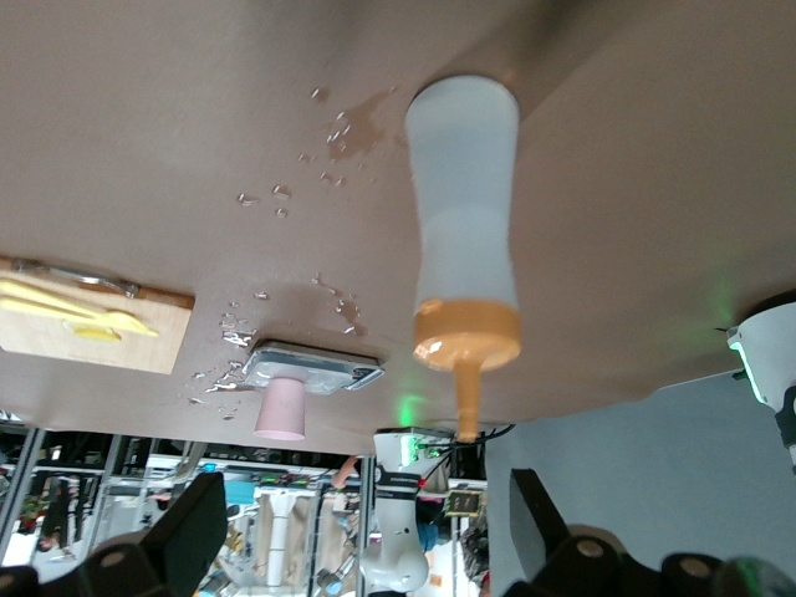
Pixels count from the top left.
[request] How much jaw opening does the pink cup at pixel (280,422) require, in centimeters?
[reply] 6.3 cm
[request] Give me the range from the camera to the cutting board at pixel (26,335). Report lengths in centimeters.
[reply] 67.1 cm
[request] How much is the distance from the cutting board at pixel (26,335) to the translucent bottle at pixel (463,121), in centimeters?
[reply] 70.7 cm
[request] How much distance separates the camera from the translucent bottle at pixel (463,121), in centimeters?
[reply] 27.0 cm
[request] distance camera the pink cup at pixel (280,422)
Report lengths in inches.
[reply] 27.7 in
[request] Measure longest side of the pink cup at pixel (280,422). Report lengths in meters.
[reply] 0.090 m
